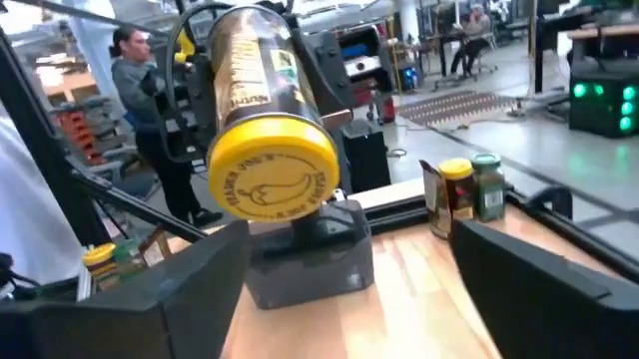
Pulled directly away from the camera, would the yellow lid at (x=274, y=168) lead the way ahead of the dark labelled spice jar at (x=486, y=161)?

no

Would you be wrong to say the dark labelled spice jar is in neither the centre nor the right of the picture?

yes

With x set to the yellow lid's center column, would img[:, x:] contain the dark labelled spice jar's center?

yes

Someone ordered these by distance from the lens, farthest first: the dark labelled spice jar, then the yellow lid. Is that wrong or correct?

correct

